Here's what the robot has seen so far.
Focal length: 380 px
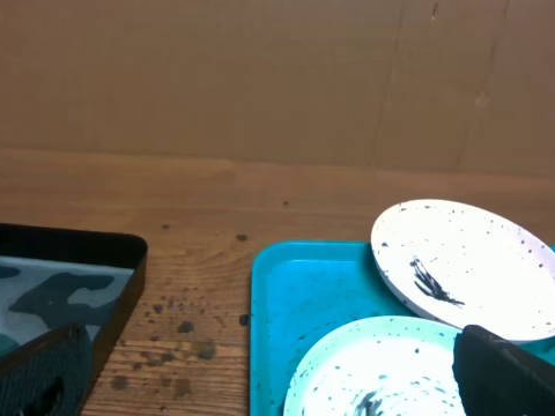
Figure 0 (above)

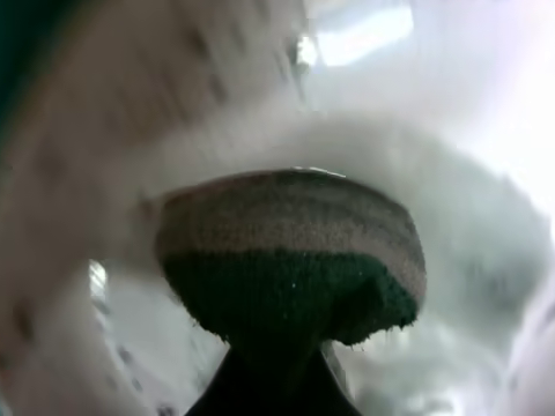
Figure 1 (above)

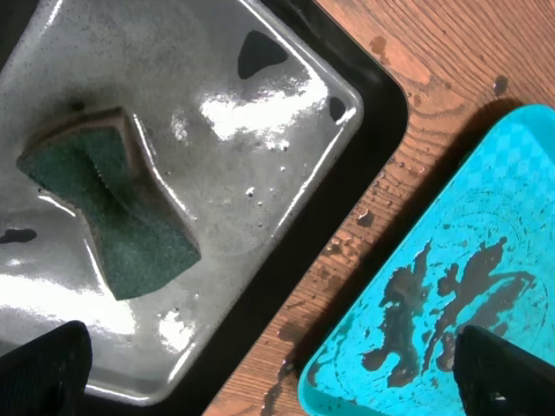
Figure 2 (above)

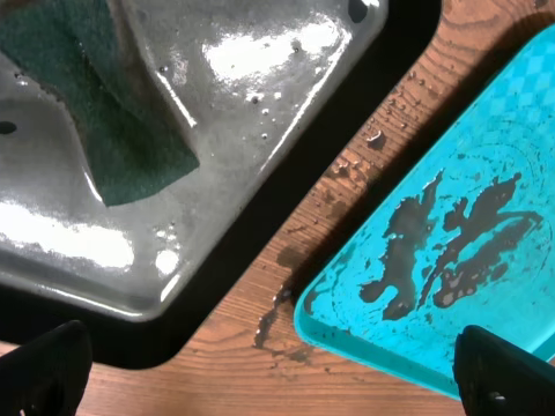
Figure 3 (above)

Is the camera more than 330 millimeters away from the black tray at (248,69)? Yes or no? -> No
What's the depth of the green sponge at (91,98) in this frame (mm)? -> 156 millimeters
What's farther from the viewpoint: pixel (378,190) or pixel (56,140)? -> Pixel (378,190)
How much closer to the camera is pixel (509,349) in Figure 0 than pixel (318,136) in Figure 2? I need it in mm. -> 154 millimeters
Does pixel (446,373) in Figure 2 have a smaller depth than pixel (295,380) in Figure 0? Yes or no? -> No
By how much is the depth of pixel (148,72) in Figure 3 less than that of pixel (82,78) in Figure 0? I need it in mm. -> 357 millimeters
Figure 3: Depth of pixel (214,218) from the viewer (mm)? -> 235 millimeters
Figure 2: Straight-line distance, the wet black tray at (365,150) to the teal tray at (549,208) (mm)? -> 221 millimeters
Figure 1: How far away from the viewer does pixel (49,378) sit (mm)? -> 94 millimeters
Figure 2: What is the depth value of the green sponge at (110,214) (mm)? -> 178 millimeters
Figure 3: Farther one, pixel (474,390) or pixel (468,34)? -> Pixel (468,34)
